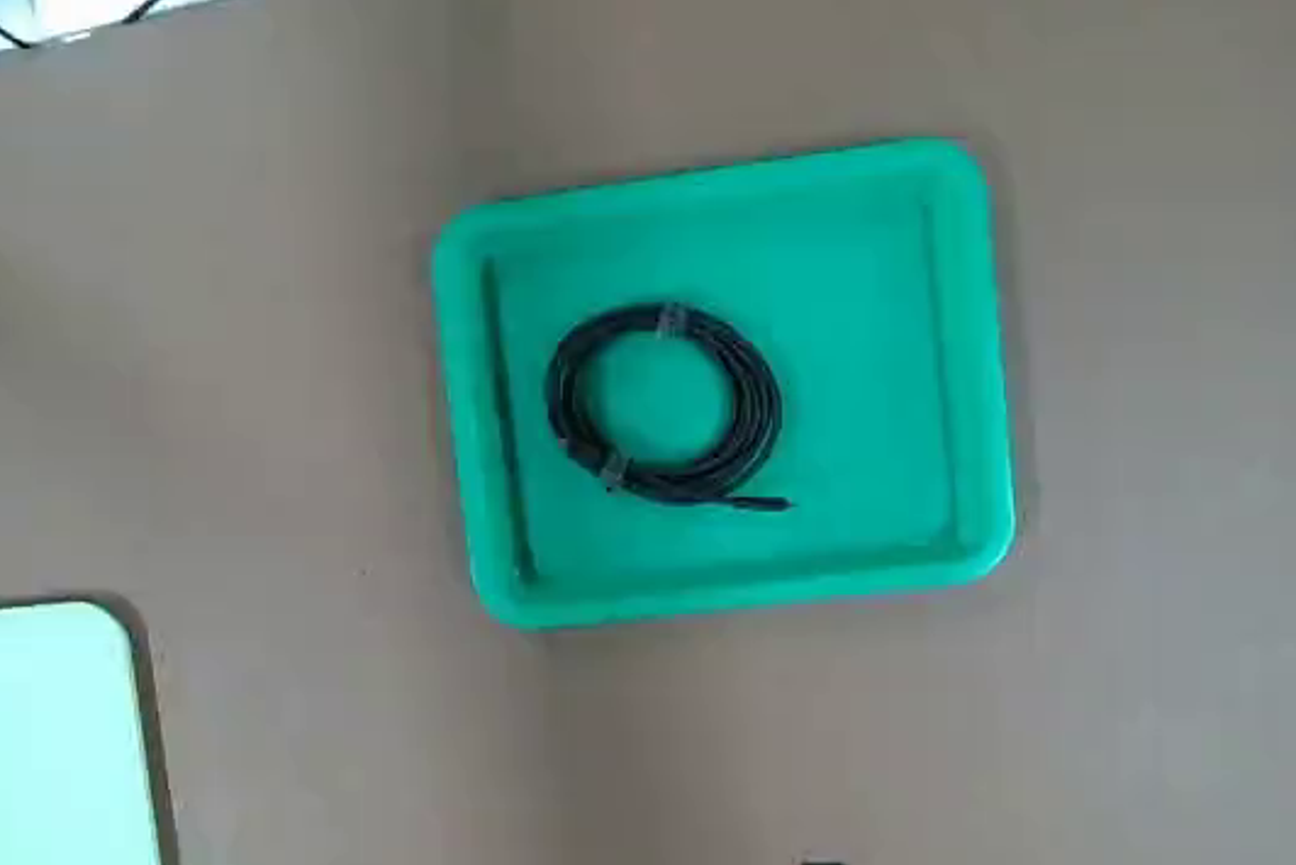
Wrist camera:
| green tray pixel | 946,366 |
